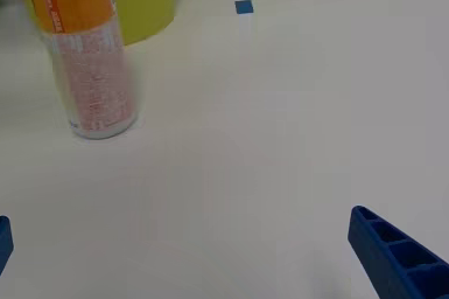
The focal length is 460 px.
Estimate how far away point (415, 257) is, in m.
0.123
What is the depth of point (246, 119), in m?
0.341
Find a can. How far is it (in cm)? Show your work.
Location: (79, 42)
Edges: (47, 47), (120, 31)
Apparent size = √((120 - 47)² + (47 - 31)²) = 75 px
Actual size ≈ 4.9 cm
Distance from the camera = focal length · actual size / apparent size = 460 · 4.9 / 75 = 30.1 cm
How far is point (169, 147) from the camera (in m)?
0.325
